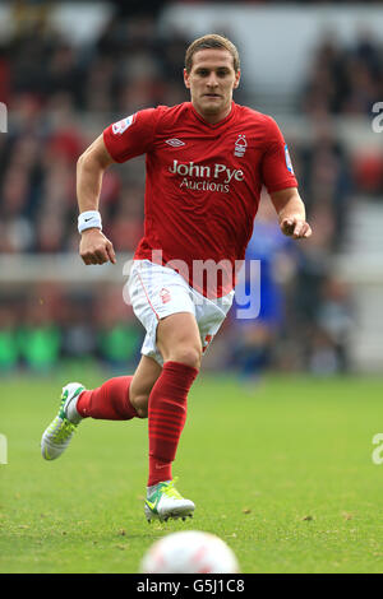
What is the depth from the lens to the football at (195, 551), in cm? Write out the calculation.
Edges: (140, 561), (238, 562)
True size across the view ≈ 28.8 cm
Apparent size = √((238 − 140)² + (562 − 561)²) = 98 px
Focal length ≈ 2240 px
Distance from the camera = focal length × true size ÷ apparent size = 2240 × 28.8 ÷ 98 = 658.3 cm
